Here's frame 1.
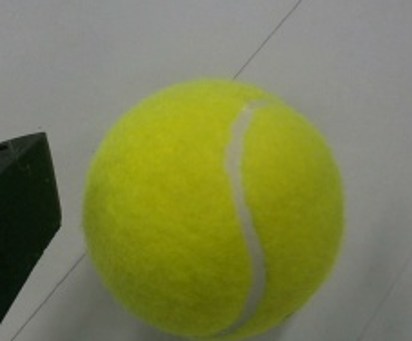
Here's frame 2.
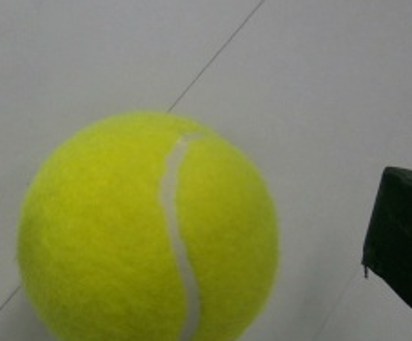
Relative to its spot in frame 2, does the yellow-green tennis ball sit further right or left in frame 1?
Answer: Right.
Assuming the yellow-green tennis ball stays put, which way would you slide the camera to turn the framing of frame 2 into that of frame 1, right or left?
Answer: Left.
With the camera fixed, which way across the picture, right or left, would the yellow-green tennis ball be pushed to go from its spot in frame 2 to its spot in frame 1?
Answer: Right.
